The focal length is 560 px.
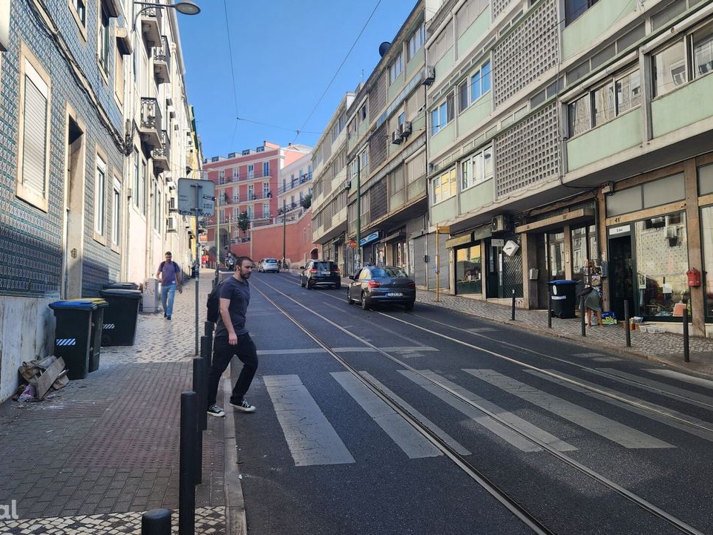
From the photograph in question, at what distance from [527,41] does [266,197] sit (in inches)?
2532

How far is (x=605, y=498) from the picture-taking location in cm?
376

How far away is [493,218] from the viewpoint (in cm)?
2140

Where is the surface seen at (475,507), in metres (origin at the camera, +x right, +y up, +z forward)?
(0.78, -1.56, 3.66)

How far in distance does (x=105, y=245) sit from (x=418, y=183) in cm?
1797

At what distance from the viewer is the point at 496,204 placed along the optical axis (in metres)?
19.9

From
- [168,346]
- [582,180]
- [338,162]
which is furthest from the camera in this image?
[338,162]

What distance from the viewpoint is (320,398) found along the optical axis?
22.2ft

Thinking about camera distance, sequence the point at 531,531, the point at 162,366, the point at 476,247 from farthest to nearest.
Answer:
the point at 476,247 → the point at 162,366 → the point at 531,531

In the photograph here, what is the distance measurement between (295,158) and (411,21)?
5137 centimetres

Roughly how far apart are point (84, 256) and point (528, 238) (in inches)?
578

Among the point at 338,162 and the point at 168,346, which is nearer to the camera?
the point at 168,346

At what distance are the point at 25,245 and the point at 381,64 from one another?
3098cm

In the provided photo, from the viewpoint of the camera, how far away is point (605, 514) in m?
3.51

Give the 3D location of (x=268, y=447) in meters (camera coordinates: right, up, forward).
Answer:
(-0.78, -1.59, 4.96)

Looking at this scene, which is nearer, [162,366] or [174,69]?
[162,366]

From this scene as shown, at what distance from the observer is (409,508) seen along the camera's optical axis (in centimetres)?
362

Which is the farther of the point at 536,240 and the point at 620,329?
the point at 536,240

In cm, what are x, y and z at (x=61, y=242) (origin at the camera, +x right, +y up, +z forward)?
(-491, 42, 933)

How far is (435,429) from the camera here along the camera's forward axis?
17.8 ft

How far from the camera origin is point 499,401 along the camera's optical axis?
655 centimetres

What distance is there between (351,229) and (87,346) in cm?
3764

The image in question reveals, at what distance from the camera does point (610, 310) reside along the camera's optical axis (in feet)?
51.6
